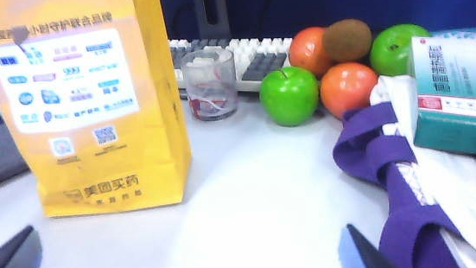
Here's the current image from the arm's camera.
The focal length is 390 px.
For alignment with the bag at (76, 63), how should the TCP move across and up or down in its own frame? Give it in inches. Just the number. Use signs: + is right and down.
-5.0, 3.4
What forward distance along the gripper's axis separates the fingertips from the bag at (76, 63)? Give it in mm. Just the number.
236
